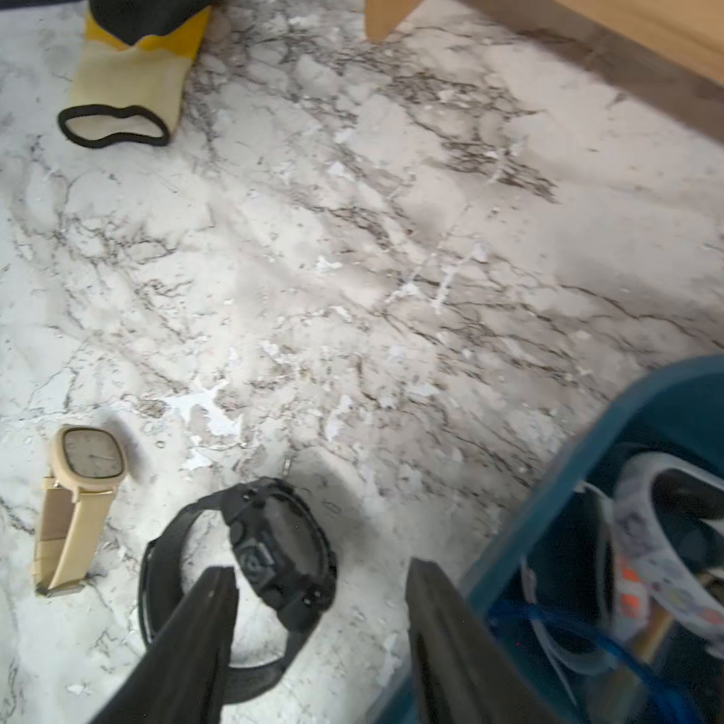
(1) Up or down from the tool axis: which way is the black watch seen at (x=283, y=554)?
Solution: Down
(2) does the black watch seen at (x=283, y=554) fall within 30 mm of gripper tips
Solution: Nope
